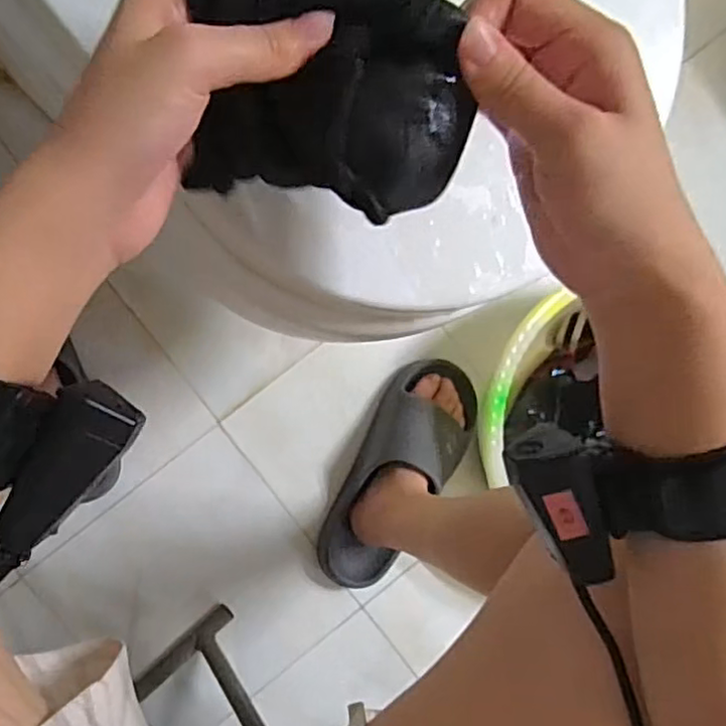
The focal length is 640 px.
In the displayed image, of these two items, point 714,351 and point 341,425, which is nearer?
point 714,351

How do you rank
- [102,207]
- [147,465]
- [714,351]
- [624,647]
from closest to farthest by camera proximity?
[102,207] < [714,351] < [624,647] < [147,465]

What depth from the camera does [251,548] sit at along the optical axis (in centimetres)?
76.9

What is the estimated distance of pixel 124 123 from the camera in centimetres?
20.7

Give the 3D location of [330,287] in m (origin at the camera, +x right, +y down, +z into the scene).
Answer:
(-0.022, -0.043, 0.385)

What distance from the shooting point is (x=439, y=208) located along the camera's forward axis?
1.255ft

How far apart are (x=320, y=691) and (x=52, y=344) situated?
2.277ft

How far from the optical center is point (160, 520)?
0.732 m

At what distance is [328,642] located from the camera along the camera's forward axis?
79.5 centimetres

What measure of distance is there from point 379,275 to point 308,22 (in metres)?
0.171

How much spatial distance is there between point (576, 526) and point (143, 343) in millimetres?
559

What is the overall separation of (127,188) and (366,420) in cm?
60.1

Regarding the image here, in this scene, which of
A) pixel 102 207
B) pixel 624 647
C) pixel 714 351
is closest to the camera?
pixel 102 207

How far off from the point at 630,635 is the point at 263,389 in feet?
1.714

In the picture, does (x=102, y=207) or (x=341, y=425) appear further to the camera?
(x=341, y=425)

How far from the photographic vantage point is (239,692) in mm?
685

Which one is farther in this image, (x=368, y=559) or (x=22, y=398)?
(x=368, y=559)

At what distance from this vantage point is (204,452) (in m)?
0.757

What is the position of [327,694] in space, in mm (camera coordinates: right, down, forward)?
(-48, 416, 787)

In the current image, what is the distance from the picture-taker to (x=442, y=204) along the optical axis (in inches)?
15.12

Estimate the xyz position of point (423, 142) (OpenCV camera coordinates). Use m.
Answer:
(0.019, -0.078, 0.244)

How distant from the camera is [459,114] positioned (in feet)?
0.805

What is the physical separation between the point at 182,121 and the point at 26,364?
104mm
